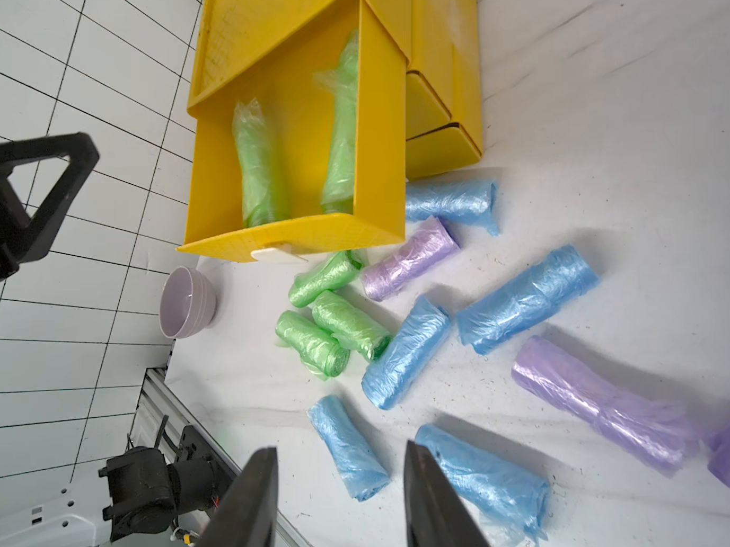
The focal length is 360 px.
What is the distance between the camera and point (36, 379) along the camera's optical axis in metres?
0.571

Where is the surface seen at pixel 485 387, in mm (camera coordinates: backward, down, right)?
(-334, 95, 107)

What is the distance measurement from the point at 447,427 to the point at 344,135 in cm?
26.4

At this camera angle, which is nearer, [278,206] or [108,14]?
[278,206]

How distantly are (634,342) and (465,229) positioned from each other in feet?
0.525

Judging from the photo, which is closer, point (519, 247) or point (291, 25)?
point (291, 25)

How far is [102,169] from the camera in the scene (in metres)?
0.588

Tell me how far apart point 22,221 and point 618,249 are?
0.408m

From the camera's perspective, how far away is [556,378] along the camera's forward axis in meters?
0.274

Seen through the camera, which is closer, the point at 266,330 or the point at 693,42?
the point at 693,42

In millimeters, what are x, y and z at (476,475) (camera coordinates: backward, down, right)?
(-292, 148, 86)

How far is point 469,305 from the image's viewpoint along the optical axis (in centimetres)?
35.5

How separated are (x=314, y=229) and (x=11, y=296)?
2.034 feet

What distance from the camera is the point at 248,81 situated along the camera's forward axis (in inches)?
10.94

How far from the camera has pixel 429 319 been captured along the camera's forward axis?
341mm

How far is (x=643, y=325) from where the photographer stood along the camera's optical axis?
278 mm

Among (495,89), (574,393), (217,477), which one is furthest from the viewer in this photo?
(217,477)

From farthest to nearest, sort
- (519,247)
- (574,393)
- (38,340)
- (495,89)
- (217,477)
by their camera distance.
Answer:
(38,340) > (217,477) > (495,89) > (519,247) > (574,393)

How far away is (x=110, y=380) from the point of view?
0.666m

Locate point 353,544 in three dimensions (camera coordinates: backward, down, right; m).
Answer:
(-0.381, 0.265, -0.014)

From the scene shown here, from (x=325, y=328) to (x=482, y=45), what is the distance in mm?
345

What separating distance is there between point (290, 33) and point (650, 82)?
0.288m

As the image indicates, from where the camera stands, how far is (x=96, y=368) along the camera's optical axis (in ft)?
2.106
